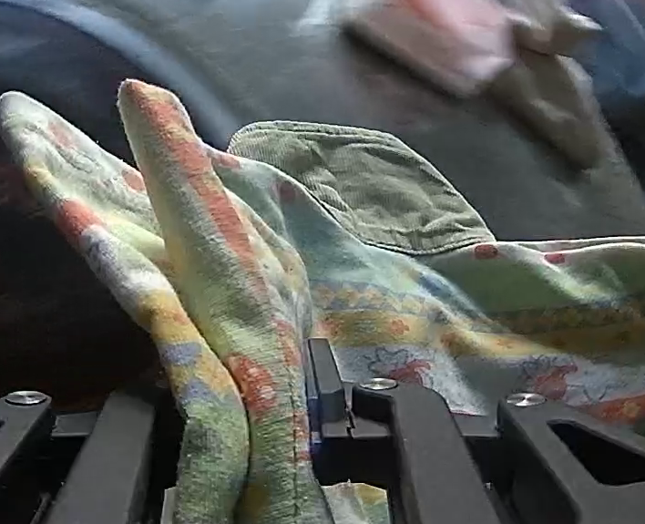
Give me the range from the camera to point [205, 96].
around 35.1 centimetres
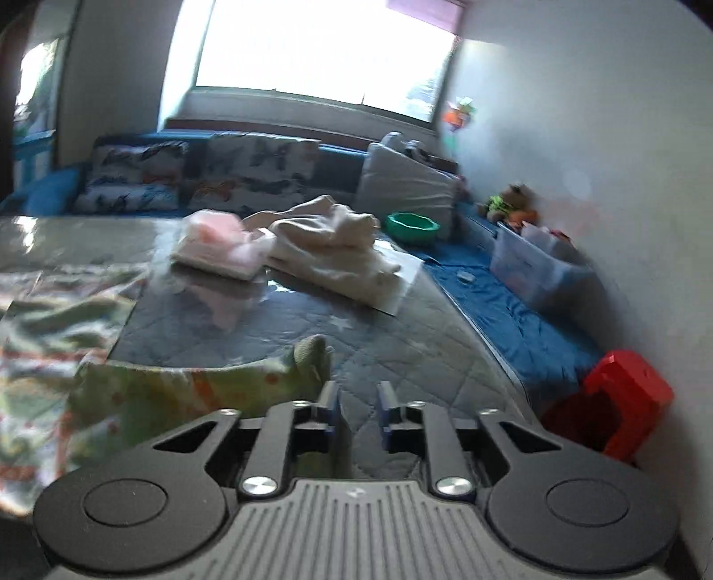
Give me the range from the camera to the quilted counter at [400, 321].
around 39.7 centimetres
